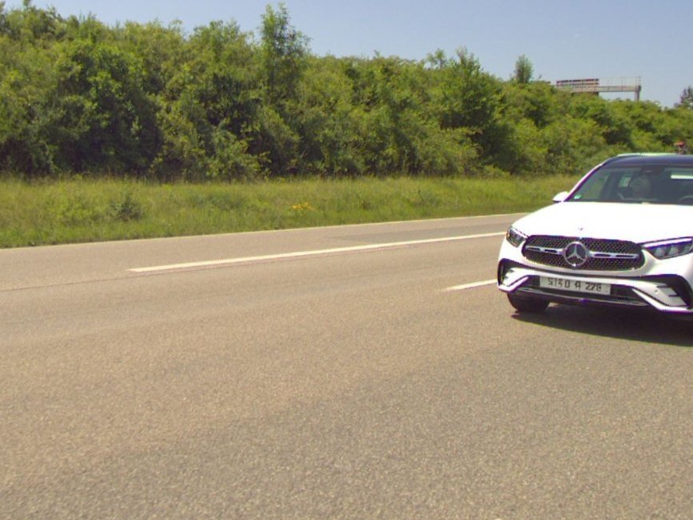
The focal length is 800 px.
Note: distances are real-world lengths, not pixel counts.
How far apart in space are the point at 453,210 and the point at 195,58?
1191cm

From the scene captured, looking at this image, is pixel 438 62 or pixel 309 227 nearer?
pixel 309 227

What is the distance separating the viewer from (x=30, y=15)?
2720 cm

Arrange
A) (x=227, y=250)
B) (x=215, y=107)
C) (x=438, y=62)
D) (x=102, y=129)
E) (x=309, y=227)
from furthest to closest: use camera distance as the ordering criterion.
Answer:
(x=438, y=62), (x=215, y=107), (x=102, y=129), (x=309, y=227), (x=227, y=250)

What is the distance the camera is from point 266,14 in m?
32.4

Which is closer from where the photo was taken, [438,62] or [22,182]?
[22,182]

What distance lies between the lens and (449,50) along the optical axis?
4844 centimetres

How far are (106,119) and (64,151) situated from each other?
5.53 feet

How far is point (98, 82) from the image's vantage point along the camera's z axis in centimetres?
2418

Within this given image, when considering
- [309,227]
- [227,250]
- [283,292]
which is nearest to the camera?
[283,292]

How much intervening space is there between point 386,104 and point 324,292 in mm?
26799

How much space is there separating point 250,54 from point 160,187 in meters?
12.6

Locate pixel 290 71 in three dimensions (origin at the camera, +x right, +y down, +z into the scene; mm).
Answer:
(-2238, -7401, 32442)

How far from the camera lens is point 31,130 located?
22.8 meters

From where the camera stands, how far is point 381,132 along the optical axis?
116 ft

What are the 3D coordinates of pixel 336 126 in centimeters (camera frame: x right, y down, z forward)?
(-40, -546, 3439)

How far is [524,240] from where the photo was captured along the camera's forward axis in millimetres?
8699

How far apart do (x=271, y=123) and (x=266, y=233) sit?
14.0m

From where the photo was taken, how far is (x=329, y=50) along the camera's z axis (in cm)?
4119

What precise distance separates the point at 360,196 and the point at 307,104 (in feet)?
29.8

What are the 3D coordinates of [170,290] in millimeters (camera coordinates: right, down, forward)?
(-2066, 369, 9296)

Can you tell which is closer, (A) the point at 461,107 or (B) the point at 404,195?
(B) the point at 404,195

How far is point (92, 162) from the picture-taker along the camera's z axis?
24.4 metres
